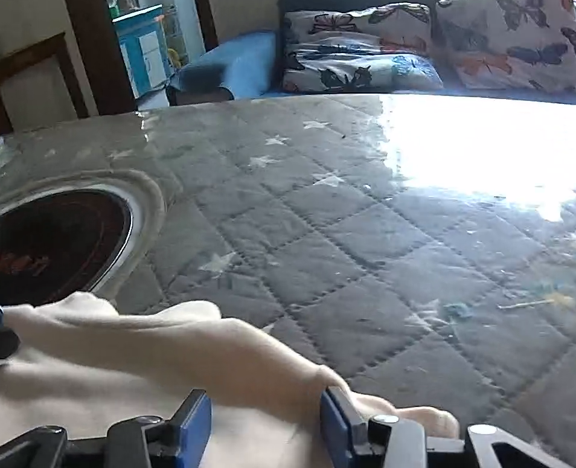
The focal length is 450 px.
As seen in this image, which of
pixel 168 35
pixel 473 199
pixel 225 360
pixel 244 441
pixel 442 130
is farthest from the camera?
pixel 168 35

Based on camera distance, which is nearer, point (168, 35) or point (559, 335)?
point (559, 335)

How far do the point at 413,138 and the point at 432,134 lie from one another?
0.069ft

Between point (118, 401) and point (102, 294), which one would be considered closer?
point (118, 401)

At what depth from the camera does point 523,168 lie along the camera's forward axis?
1.080ft

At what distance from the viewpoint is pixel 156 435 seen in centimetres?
8.9

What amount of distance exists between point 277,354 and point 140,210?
0.772ft

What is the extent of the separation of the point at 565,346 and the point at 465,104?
0.351 metres

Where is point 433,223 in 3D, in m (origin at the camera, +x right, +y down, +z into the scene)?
(0.094, -0.008, 0.279)

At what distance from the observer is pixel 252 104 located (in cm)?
53.5

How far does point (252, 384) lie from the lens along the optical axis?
154 mm

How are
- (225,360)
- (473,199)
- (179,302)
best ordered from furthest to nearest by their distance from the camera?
1. (473,199)
2. (179,302)
3. (225,360)

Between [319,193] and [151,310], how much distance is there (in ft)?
0.491

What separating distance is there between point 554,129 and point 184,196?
367 mm

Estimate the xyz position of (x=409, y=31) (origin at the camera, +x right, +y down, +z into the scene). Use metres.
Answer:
(0.483, -0.815, 1.617)

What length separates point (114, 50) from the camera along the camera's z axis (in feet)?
7.806

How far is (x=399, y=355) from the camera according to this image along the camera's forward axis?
195 millimetres

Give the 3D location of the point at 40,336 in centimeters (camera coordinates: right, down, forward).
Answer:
(-12.9, 5.0, 20.3)

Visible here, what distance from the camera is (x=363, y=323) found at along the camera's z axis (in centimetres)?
21.6

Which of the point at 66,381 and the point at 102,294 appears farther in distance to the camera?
the point at 102,294

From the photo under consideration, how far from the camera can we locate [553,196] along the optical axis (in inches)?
11.45

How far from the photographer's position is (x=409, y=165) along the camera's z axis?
1.146 feet

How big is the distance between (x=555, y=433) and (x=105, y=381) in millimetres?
186
